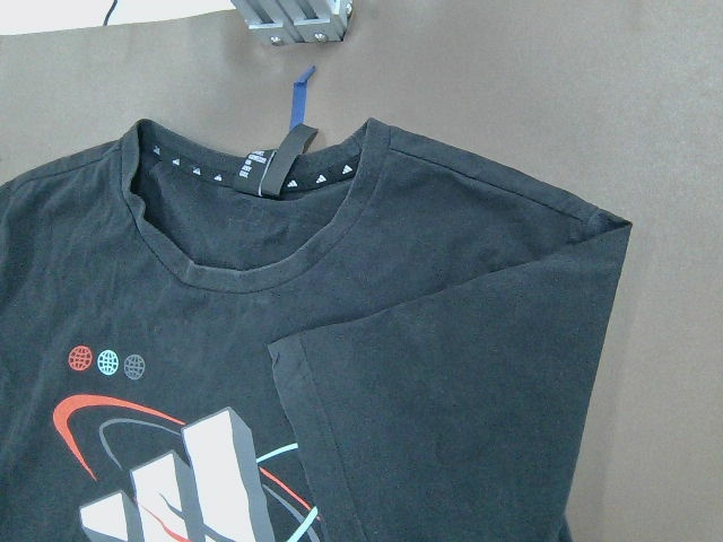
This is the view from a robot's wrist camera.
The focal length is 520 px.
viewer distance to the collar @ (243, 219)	36.1cm
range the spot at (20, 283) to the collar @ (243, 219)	20.0cm
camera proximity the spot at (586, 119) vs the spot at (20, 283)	the spot at (586, 119)
